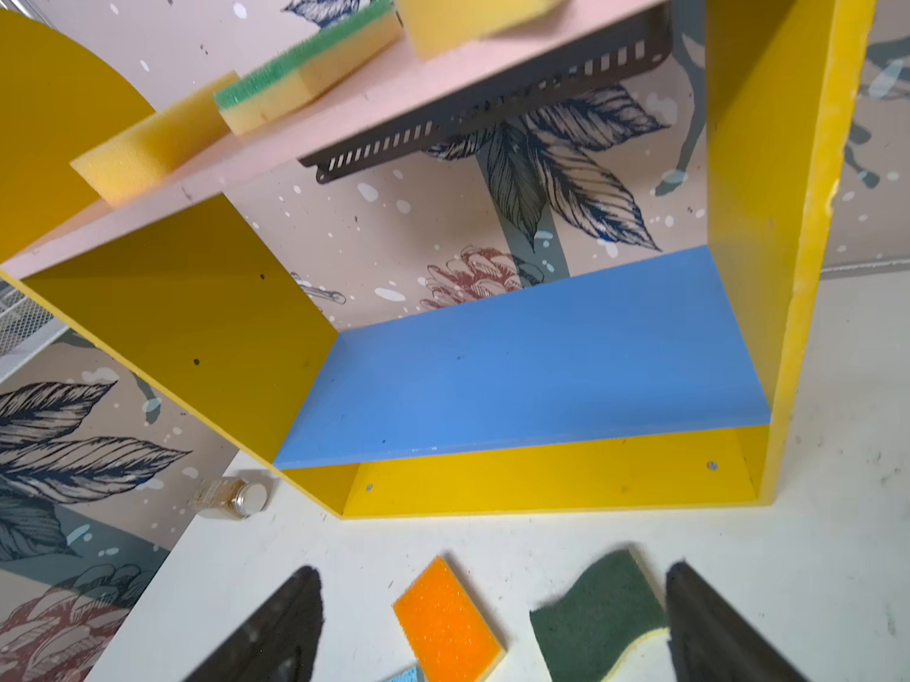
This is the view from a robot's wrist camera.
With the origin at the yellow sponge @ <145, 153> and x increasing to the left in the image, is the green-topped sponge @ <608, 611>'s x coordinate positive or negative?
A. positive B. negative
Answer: B. negative
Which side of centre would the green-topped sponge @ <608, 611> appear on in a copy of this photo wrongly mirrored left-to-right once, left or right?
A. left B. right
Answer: A. left
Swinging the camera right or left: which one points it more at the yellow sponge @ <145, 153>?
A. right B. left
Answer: B. left
